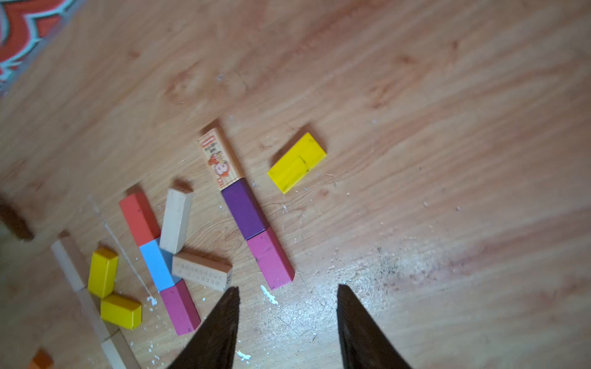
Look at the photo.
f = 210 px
**Question:** Trimming one side off the image so that the yellow wooden block seen at column 103, row 263 stays in, which side goes, the left or right?
**Answer:** Right.

**Question:** If the picture loses rows of pixels from its bottom, does the yellow wooden block seen at column 103, row 263 outlast the purple block seen at column 239, row 196?
**Answer:** No.

**Question:** If a zoomed-in crop is centered on the magenta block seen at column 265, row 247 and I want it on the yellow wooden block seen at column 103, row 263 instead, which way do I slide the crop, left or right?
**Answer:** Left.

